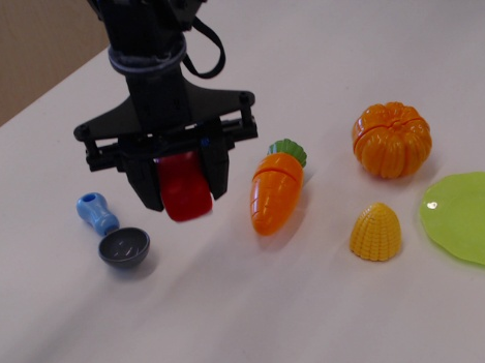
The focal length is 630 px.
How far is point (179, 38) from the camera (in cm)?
32.5
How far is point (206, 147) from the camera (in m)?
0.368
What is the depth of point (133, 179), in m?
0.376
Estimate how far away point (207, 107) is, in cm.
36.2
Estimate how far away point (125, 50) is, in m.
0.314
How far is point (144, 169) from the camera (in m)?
0.371
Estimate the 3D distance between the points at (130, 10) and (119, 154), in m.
0.093
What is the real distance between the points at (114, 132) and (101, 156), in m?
0.022
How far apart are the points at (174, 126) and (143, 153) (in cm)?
2.8
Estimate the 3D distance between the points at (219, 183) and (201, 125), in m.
0.038
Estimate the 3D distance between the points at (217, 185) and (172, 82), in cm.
8.4
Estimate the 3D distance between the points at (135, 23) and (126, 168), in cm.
9.3
